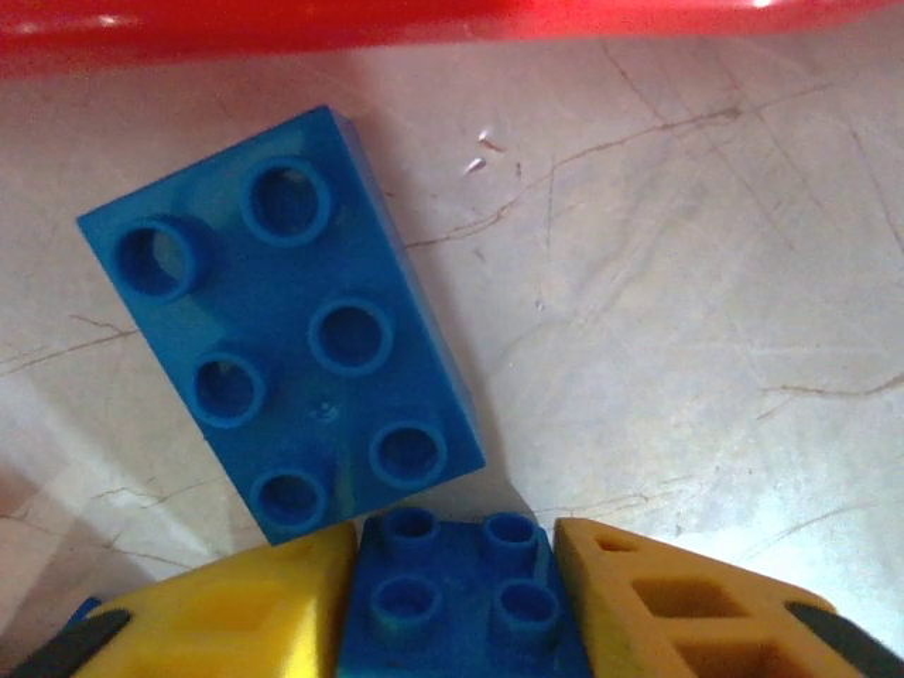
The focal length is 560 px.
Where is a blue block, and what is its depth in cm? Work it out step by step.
Location: (259, 267)
Edges: (208, 159), (367, 510)
Span in the image = √((367 − 208)² + (510 − 159)²) = 385 px
Physical span ≈ 4.5 cm
Depth = focal length × physical span ÷ span in the image = 560 × 4.5 ÷ 385 = 6.5 cm
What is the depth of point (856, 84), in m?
0.078
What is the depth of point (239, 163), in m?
0.060
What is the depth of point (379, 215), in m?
0.065
